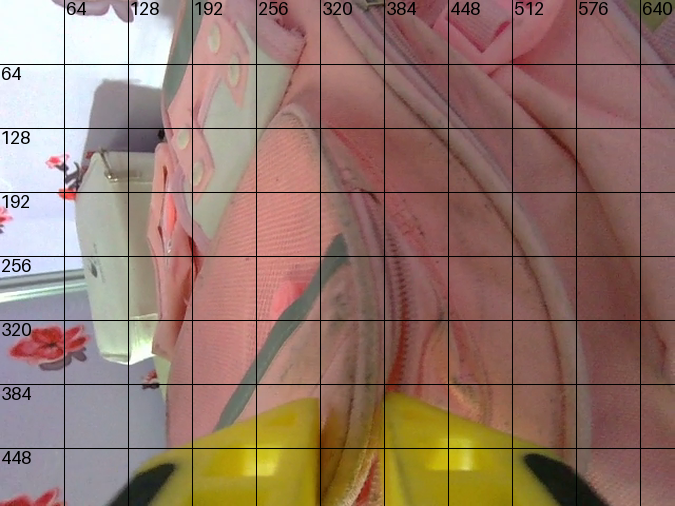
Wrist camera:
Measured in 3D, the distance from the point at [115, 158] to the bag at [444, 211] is 47 cm.
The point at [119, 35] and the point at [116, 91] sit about 8 cm from each other.
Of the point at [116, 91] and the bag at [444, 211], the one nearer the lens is the bag at [444, 211].
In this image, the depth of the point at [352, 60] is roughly 14 cm.
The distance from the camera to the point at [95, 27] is 42 cm.
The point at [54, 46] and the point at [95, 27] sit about 5 cm from each other.
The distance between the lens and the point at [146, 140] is 57 cm.
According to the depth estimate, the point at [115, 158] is 47 cm from the camera.
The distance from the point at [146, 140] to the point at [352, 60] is 53 cm.
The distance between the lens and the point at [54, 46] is 42 cm.
